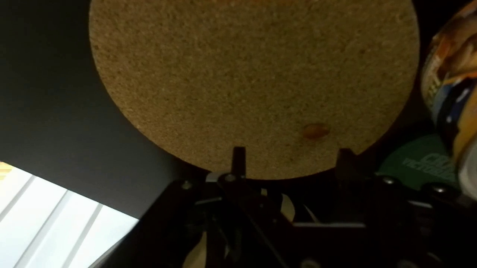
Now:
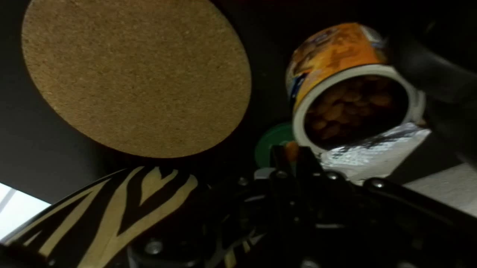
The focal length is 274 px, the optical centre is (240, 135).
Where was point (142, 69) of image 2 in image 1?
[242, 68]
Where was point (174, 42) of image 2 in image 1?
[293, 20]
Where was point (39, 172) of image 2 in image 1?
[131, 191]
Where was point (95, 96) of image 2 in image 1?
[181, 110]
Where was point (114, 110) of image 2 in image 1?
[206, 126]
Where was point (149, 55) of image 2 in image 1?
[252, 46]
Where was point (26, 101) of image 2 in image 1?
[108, 119]
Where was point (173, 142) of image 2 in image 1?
[280, 161]
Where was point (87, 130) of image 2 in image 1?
[174, 149]
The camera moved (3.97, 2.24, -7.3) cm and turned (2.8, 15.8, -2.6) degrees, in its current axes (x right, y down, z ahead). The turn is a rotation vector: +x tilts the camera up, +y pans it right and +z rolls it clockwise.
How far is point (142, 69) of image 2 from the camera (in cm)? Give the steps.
Match in image 1: (242, 68)
Lens distortion: small
Corrected for the turn = (242, 68) rotated by (-2.8, -15.8, 2.6) degrees = (168, 78)
Shift in x = 168 − 142 = 26 px
Pixels from centre = 168 − 240 = -72 px
Depth = (focal length × move right − pixels from centre × move ahead) ÷ shift = (274 × 3.97 − (-72) × (-7.3)) ÷ 26 = (1087.78 − 525.6) ÷ 26 = 562.18 ÷ 26 = 21.6 cm
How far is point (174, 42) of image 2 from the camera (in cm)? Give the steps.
Match in image 1: (293, 20)
Lens distortion: small
Corrected for the turn = (293, 20) rotated by (-2.8, -15.8, 2.6) degrees = (221, 38)
Shift in x = 221 − 174 = 47 px
Pixels from centre = 221 − 240 = -19 px
Depth = (focal length × move right − pixels from centre × move ahead) ÷ shift = (274 × 3.97 − (-19) × (-7.3)) ÷ 47 = (1087.78 − 138.7) ÷ 47 = 949.08 ÷ 47 = 20.2 cm
